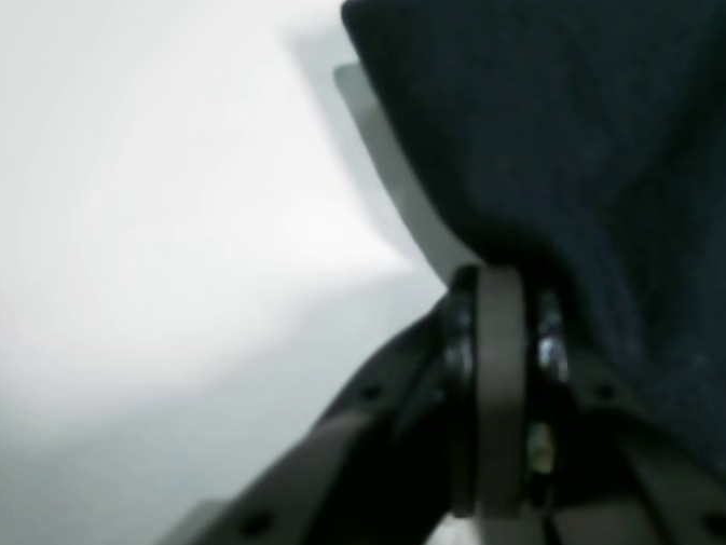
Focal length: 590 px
In camera coordinates, the spot at (x=571, y=1) has a depth of 12.0 centimeters.
A string stretched from the spot at (x=500, y=133) to the spot at (x=2, y=441) would measure 11.8 centimeters.
The distance between the lens and the spot at (x=107, y=472) is 13.1 centimeters.
Looking through the camera, the spot at (x=299, y=254) is about 13.3 centimeters away.
The camera sees the spot at (x=2, y=441) at a depth of 13.4 centimeters.
